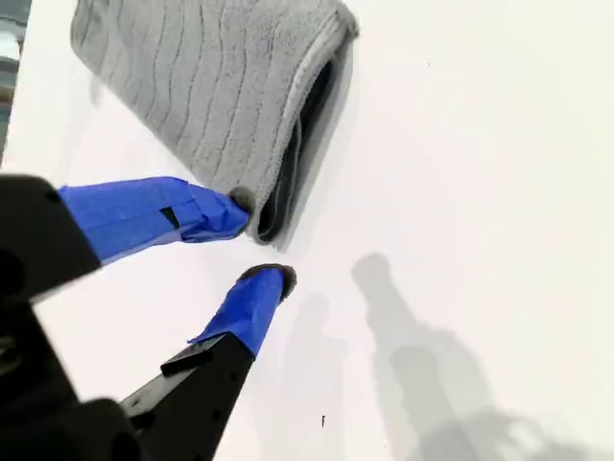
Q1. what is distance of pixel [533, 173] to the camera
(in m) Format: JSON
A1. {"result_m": 0.137}

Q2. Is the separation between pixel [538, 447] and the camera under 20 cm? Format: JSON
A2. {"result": true}

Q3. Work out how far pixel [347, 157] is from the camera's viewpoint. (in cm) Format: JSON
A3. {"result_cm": 18.9}

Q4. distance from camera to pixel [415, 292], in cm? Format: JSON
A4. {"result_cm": 16.8}

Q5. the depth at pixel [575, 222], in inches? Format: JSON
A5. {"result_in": 5.1}

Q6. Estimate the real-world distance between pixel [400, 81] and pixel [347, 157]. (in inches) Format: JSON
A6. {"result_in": 1.5}

